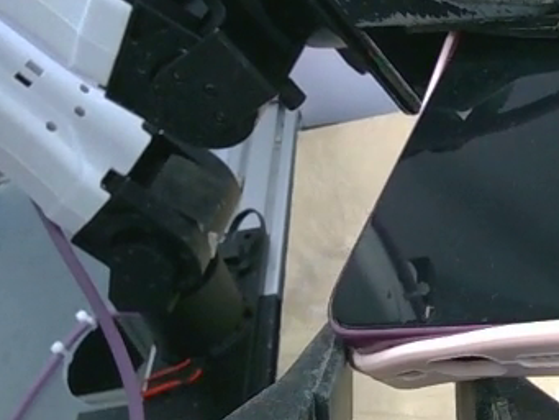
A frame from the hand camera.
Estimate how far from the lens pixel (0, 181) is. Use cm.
76 cm
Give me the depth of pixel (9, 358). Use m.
0.56 m
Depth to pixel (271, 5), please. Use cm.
29 cm
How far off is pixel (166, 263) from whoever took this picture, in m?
0.40 m
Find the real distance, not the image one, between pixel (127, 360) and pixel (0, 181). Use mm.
396 mm
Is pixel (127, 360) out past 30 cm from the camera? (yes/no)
yes
